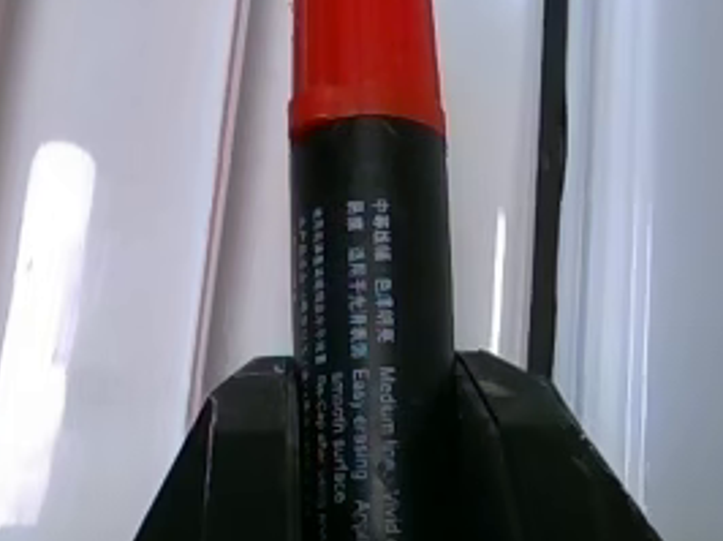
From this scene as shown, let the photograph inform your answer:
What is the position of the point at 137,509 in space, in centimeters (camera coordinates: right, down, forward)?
(-2.9, 3.1, 13.5)

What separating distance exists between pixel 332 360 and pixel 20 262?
0.055 m

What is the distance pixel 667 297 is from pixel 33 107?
0.290ft

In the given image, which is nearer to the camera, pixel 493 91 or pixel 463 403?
pixel 463 403

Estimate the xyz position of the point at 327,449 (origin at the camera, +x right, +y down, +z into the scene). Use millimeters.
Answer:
(-3, 18, 106)

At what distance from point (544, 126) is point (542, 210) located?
1.3cm

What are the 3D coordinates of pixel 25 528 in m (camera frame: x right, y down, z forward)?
(-0.043, 0.033, 0.132)

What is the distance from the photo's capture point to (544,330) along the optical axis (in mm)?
148

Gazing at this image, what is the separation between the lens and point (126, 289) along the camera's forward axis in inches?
5.62

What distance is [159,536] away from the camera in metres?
0.089

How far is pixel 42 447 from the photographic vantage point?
0.443 feet

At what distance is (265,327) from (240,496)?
0.181 ft

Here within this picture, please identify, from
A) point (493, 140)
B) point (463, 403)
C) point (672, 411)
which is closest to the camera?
point (463, 403)

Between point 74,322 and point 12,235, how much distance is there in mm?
15

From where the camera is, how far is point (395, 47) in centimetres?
12.1

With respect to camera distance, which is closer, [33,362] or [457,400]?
[457,400]

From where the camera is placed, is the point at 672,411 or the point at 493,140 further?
the point at 493,140

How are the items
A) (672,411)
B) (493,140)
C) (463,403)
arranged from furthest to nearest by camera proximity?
(493,140), (672,411), (463,403)

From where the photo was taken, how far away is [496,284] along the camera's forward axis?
151 millimetres

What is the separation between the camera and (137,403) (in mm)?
139

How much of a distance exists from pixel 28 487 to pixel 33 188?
0.041 metres

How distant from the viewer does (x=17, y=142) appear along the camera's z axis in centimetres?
14.6

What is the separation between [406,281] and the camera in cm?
11.2
